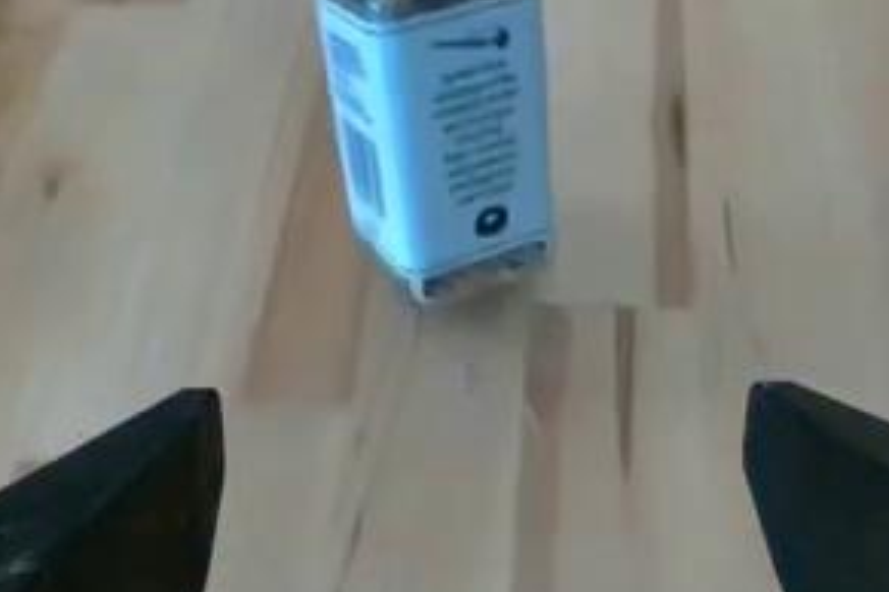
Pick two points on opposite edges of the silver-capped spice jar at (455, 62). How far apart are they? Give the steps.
Actual size ~ 4.8 cm
Edge pixels: (330, 75), (543, 54)
Apparent size = sqrt((543 - 330)**2 + (75 - 54)**2) = 214 px
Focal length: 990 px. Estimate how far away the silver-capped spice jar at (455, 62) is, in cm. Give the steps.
Depth = focal length * actual size / apparent size = 990 * 4.8 / 214 = 22.2 cm
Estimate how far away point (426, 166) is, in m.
0.224
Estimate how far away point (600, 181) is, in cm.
28.7
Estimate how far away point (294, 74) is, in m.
0.333
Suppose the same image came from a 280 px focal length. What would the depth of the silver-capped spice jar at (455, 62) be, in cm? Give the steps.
Depth = focal length * actual size / apparent size = 280 * 4.8 / 214 = 6.3 cm
